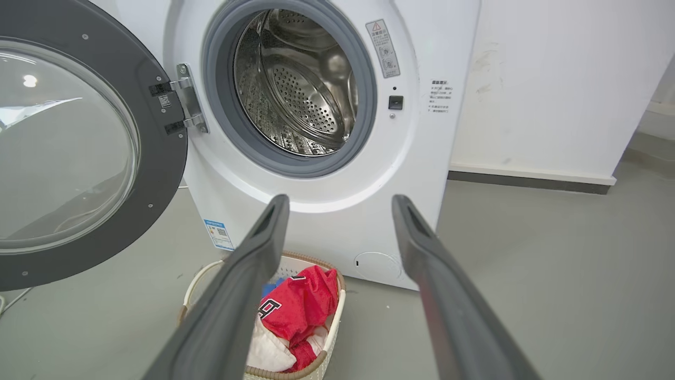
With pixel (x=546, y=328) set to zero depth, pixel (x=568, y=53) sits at 20 cm.
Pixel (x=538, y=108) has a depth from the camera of 86 cm.
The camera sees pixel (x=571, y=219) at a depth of 84 cm.
